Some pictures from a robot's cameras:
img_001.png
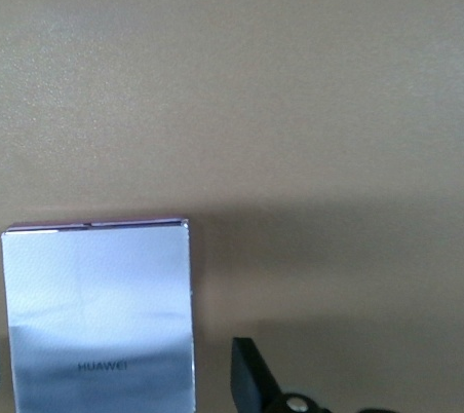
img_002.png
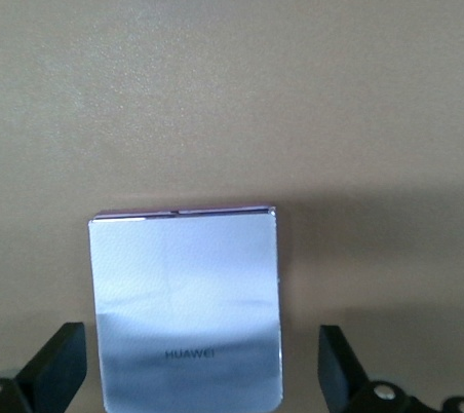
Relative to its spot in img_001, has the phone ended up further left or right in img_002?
Right.
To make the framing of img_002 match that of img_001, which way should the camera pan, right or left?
Right.
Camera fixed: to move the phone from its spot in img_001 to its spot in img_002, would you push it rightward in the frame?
Yes.
